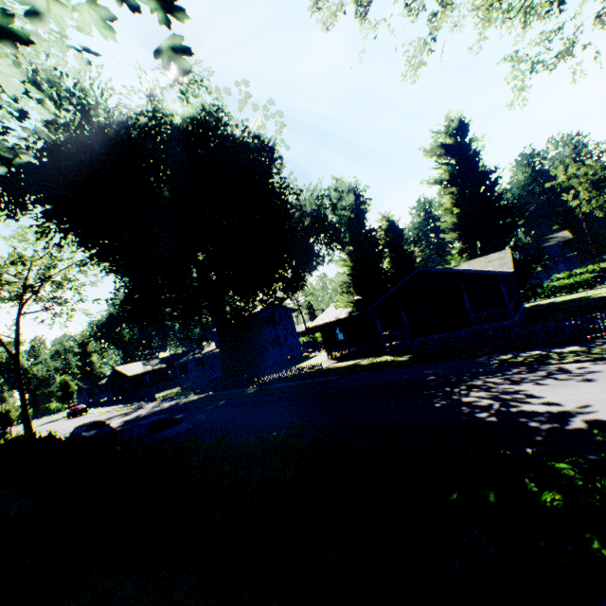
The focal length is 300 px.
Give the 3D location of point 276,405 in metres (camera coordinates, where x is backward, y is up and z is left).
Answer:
(-19.12, -6.48, 1.64)

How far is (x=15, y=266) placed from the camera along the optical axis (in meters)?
31.2

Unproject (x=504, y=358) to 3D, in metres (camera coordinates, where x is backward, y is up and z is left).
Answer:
(-15.72, -2.87, -10.44)

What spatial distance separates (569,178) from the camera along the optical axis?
155 ft

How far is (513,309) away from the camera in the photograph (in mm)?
23641

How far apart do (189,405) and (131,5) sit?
3055 centimetres

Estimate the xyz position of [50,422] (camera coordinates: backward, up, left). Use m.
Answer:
(-52.75, -20.85, 43.93)

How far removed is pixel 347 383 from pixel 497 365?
8.71 meters

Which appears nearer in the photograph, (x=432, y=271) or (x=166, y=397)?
(x=432, y=271)

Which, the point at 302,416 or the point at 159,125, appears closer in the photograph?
the point at 302,416

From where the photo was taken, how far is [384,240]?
44031mm

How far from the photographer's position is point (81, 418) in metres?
46.2

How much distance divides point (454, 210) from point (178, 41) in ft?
132

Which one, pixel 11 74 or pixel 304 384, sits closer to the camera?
pixel 11 74

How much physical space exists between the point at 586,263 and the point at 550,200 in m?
18.7

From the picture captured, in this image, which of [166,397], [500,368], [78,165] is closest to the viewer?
[500,368]

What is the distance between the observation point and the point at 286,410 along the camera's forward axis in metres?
17.2

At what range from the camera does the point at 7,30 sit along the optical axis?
2.94 metres

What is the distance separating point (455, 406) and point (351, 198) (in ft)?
81.5

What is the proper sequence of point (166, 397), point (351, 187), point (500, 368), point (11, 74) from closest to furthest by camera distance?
point (11, 74)
point (500, 368)
point (351, 187)
point (166, 397)

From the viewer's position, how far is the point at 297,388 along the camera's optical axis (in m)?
22.6

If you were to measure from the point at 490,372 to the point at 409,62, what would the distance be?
12866 millimetres

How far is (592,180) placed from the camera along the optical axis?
165ft
